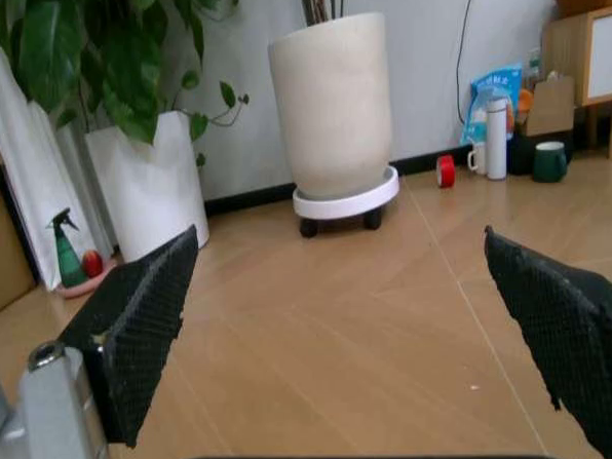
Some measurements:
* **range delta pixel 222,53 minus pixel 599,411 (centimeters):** 147
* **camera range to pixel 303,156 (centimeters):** 109
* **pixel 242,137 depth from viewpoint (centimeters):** 163
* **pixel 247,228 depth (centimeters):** 144
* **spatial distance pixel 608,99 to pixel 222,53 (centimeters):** 151
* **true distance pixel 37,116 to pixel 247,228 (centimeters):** 84
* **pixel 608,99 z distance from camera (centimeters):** 112
